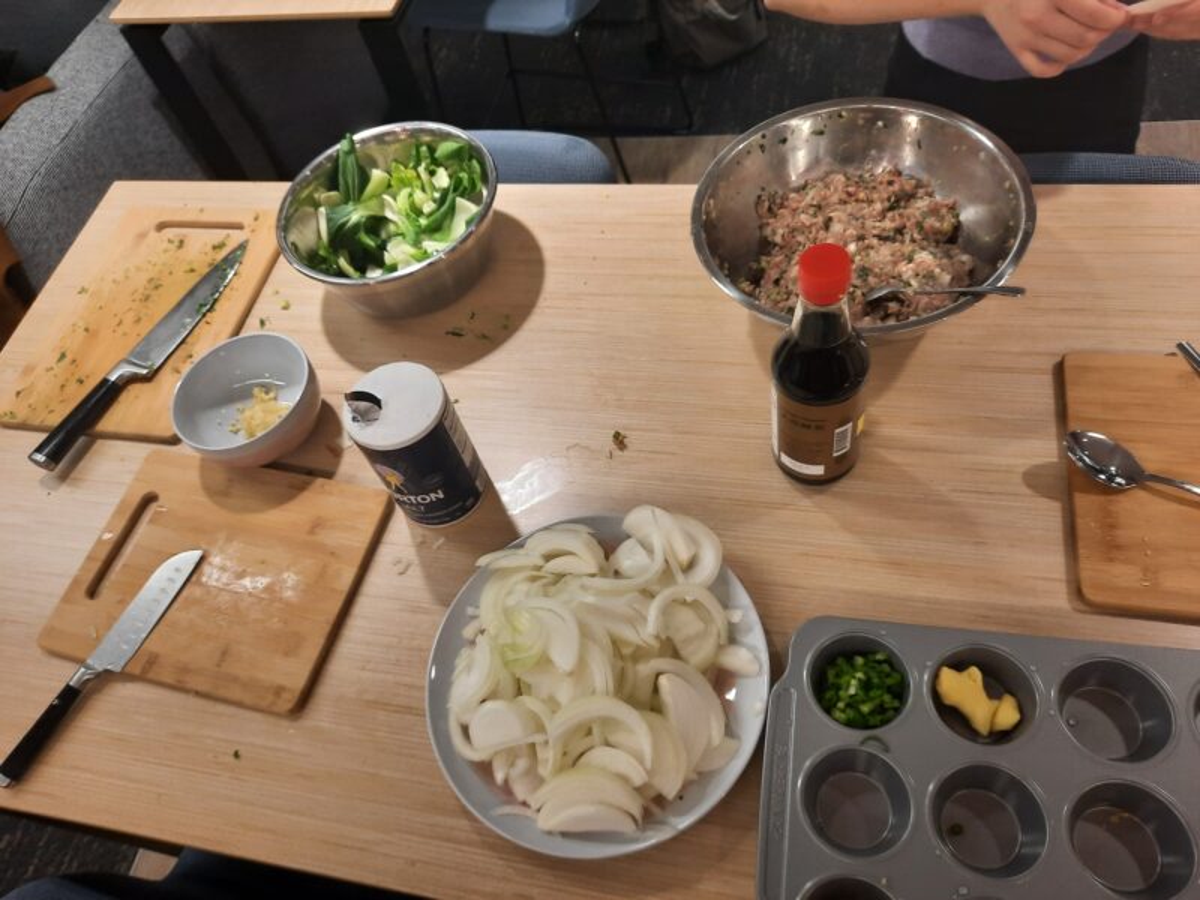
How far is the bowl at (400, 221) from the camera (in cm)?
91.5
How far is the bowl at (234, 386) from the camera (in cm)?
84.8
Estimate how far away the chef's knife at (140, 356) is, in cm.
93.5
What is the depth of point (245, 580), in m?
0.779
